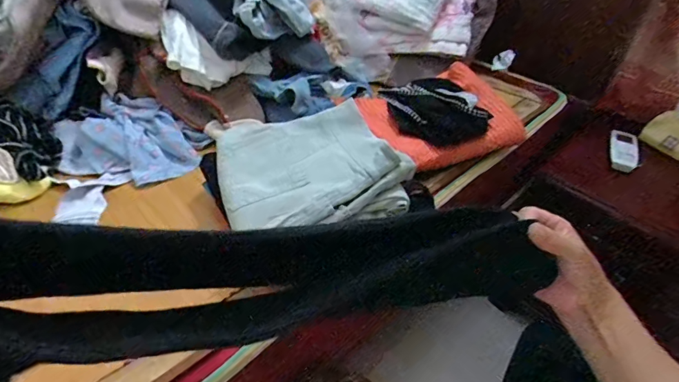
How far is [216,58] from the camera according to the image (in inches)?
33.39

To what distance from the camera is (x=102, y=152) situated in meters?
0.789

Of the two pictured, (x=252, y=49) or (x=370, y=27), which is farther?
(x=370, y=27)

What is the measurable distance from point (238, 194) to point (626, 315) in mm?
473

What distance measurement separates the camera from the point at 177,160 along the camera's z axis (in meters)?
0.799

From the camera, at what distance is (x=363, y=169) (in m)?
0.577

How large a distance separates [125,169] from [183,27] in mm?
289

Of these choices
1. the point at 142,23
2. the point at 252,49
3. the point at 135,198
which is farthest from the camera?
the point at 252,49

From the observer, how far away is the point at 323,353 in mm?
602

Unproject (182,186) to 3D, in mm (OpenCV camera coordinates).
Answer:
(-279, -8, 760)

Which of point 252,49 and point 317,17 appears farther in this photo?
point 317,17

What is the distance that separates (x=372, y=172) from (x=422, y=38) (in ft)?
1.894

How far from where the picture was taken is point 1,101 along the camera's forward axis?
778 millimetres

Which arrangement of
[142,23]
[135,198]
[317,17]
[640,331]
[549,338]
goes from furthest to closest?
[317,17], [142,23], [135,198], [549,338], [640,331]

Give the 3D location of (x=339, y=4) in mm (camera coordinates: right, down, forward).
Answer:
(1, -446, 1020)

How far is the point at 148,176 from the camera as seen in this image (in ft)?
2.480

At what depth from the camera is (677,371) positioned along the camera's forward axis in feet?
1.317

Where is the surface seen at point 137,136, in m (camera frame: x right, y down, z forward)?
(-0.377, -0.102, 0.798)

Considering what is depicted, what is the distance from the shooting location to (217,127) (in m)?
0.840

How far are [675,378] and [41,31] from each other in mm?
1045

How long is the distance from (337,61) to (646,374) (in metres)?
0.844

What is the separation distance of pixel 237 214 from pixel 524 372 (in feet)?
1.771
